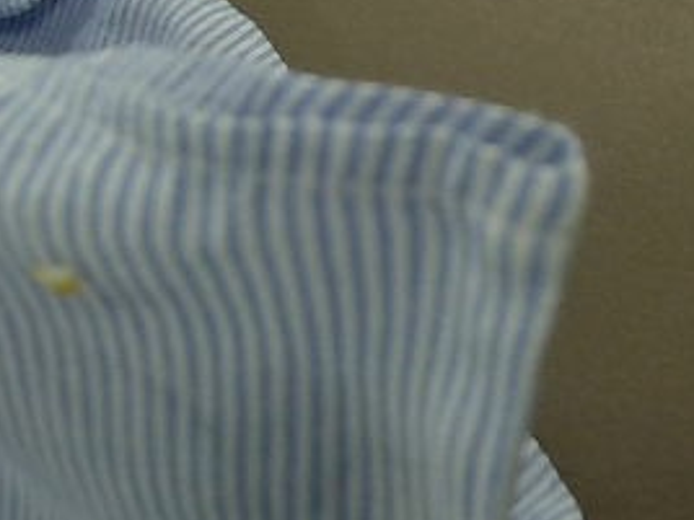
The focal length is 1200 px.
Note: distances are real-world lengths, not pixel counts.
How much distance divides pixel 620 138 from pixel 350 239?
0.274 ft

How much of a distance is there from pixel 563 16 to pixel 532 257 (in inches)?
3.83

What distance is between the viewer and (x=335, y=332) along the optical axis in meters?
0.131

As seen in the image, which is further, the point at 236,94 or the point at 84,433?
the point at 84,433

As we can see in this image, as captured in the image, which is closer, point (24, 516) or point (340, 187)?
point (340, 187)

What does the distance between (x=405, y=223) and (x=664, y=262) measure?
7.5 cm

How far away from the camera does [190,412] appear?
141 millimetres

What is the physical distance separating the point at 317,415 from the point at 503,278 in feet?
0.094

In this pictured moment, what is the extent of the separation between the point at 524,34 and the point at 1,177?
0.341 ft

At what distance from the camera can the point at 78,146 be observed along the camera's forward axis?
0.135m

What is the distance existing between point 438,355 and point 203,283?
2.7 centimetres

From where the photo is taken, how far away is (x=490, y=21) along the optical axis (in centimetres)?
21.0

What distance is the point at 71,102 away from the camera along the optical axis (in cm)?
13.7

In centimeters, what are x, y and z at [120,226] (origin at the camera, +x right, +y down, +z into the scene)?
(-2.5, -0.4, 13.2)

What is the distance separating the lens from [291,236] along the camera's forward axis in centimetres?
12.7

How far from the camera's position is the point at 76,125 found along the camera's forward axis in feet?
0.446

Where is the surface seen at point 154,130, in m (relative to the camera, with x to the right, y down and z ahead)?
(-0.021, -0.014, 0.130)

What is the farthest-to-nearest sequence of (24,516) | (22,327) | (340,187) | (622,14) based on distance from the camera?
(622,14)
(24,516)
(22,327)
(340,187)

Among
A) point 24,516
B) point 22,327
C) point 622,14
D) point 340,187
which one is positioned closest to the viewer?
point 340,187

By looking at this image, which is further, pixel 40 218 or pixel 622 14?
pixel 622 14

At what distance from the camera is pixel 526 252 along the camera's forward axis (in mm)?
120

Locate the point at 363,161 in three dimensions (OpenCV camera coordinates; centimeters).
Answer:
(0.2, -1.0, 12.2)

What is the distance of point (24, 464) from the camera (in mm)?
159
